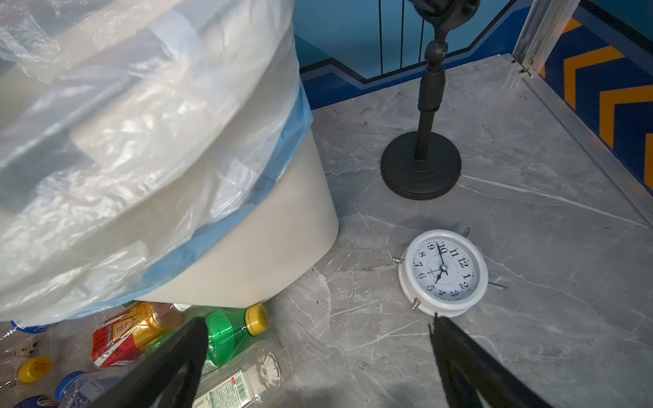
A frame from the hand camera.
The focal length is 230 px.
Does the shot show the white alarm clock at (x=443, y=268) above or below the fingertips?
In the shot, the white alarm clock at (x=443, y=268) is above the fingertips.
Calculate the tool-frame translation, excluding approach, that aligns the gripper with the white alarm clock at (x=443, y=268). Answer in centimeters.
The alignment correction needed for the white alarm clock at (x=443, y=268) in the gripper's frame is 13.8 cm right and 8.9 cm down.
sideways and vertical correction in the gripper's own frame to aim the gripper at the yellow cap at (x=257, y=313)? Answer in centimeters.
To line the gripper up with the yellow cap at (x=257, y=313) in its own frame, it should move 7.3 cm left and 15.8 cm down.
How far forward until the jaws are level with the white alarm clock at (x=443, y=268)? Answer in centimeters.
Along the tool axis, the white alarm clock at (x=443, y=268) sits beyond the tool tip by 12.8 cm.
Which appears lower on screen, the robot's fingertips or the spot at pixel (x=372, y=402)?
The spot at pixel (x=372, y=402) is lower in the shot.
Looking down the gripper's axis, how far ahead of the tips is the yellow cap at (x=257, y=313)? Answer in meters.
The remaining forward travel before the fingers are even with the yellow cap at (x=257, y=313) is 0.131 m.
